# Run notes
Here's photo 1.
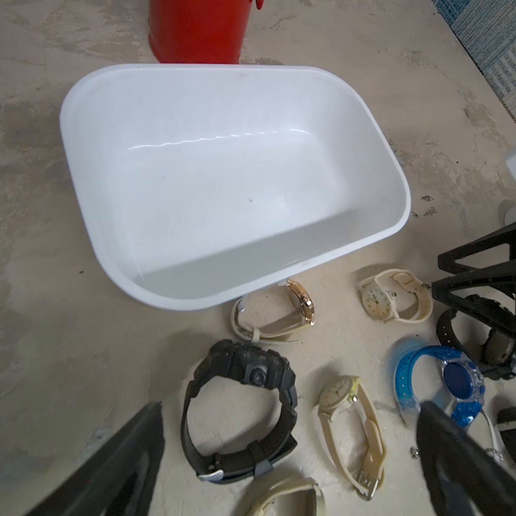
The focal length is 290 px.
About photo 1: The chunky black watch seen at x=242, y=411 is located 0.124 metres from the end effector's fingertips.
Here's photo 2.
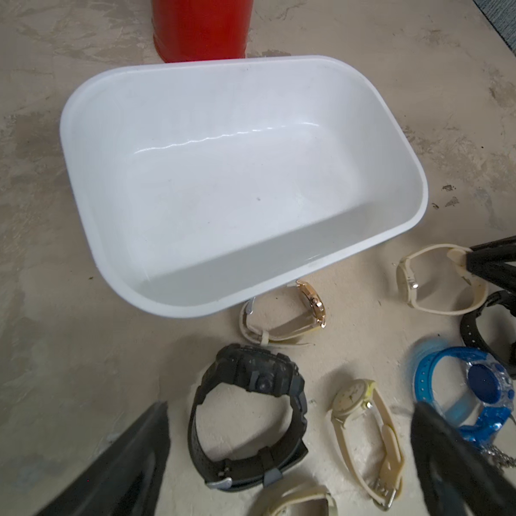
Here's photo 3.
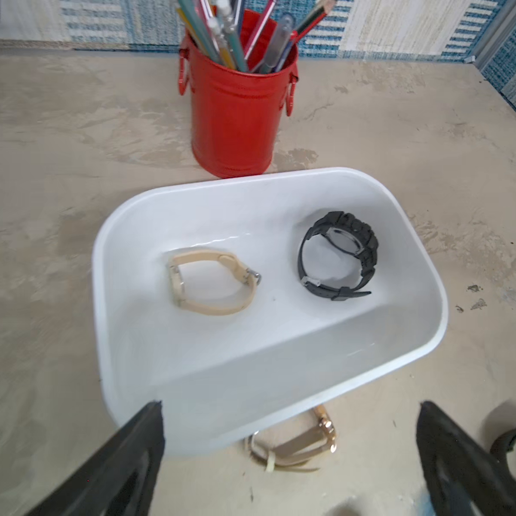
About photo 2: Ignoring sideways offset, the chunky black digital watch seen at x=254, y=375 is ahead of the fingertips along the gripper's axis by 0.052 metres.
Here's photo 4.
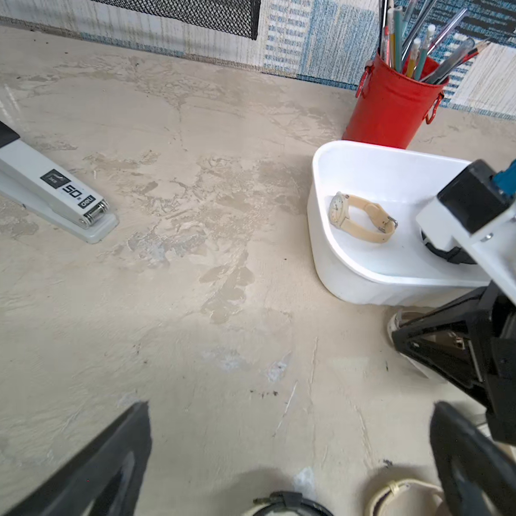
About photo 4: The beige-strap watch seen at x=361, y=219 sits 0.265 metres from the gripper's fingertips.
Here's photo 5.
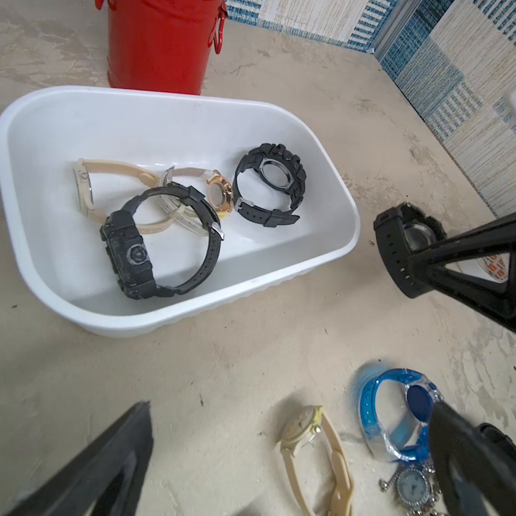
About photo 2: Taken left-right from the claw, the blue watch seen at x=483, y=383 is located 0.159 metres to the right.
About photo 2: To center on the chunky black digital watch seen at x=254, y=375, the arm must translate left.
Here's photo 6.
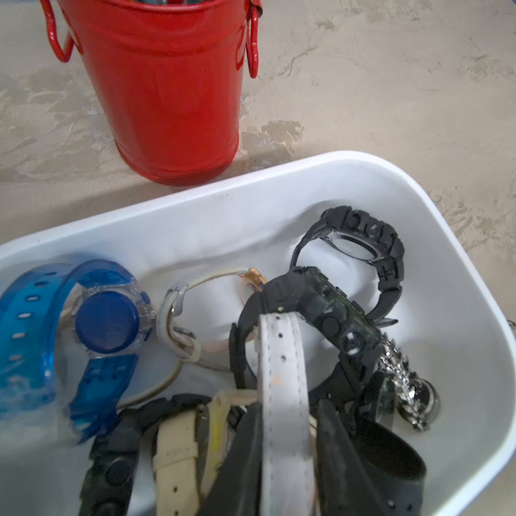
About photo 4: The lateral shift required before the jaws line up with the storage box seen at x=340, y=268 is 0.038 metres to the right.
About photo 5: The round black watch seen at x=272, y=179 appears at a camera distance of 0.321 metres.
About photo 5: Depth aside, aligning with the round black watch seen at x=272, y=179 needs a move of 0.022 metres to the left and 0.009 metres up.
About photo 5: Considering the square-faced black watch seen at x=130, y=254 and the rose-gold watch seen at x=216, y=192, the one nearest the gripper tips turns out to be the square-faced black watch.
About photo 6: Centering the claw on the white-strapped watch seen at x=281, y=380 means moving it 0.003 metres to the left and 0.017 metres up.
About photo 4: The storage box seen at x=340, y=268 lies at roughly 0.232 metres from the camera.
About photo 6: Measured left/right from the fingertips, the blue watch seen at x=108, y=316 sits 0.091 metres to the left.
